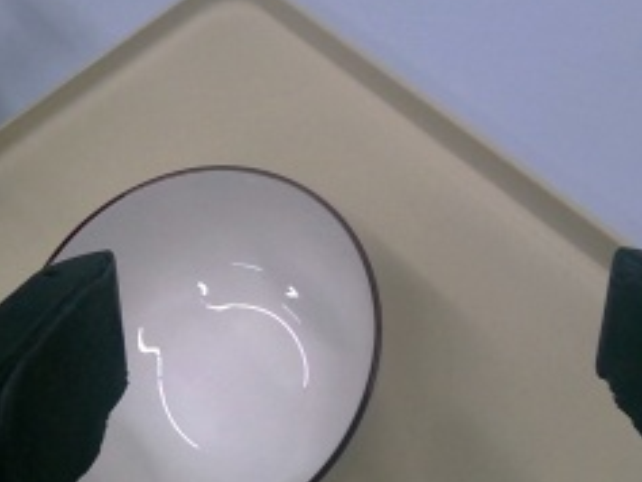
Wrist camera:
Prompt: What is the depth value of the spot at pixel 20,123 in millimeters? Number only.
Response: 300

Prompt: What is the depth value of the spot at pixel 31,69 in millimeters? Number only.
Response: 331

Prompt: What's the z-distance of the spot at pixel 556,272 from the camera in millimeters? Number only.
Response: 228

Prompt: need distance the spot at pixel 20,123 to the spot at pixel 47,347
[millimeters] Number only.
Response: 273

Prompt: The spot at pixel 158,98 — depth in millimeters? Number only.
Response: 305

